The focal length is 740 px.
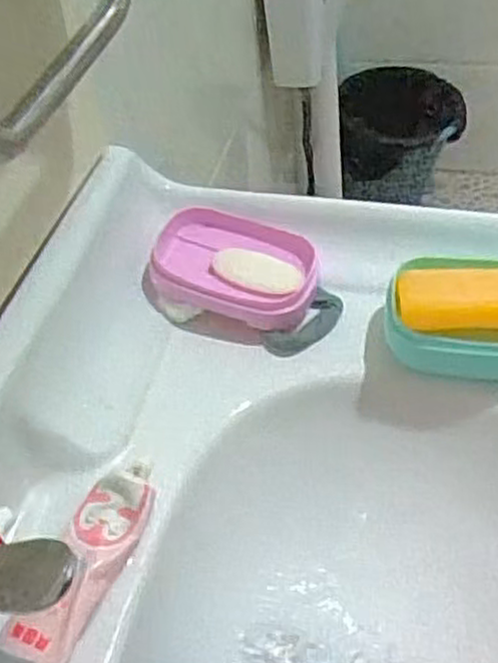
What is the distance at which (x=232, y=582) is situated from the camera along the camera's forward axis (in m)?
0.499

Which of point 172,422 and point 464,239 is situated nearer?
point 172,422

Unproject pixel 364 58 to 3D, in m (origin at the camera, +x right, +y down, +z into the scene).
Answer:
(0.250, -0.593, 1.593)

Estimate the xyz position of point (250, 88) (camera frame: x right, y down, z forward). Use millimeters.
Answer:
(1, -359, 1084)

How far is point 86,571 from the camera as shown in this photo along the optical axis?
403mm

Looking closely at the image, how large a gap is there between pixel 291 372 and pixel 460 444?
4.87 inches

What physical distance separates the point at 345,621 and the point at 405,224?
0.933 feet

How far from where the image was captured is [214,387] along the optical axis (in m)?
0.508

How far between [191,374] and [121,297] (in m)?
0.078

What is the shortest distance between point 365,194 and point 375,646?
1.231 metres

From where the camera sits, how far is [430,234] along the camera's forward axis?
0.550 meters

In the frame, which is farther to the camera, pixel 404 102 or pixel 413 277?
pixel 404 102

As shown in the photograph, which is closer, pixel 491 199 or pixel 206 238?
pixel 206 238

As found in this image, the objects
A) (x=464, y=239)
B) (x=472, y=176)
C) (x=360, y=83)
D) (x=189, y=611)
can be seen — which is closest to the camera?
(x=189, y=611)

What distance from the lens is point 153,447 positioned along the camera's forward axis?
0.496 m

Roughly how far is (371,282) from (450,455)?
138 mm

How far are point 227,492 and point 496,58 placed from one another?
133.8cm

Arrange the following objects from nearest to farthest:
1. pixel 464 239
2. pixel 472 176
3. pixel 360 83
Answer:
pixel 464 239 → pixel 360 83 → pixel 472 176

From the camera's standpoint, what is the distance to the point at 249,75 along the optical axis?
106.0cm

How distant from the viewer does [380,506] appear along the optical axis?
50.4 centimetres

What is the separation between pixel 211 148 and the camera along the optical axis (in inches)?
46.58

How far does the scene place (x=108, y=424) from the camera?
48.2 cm

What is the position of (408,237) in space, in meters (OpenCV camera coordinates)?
(0.119, -0.070, 0.551)
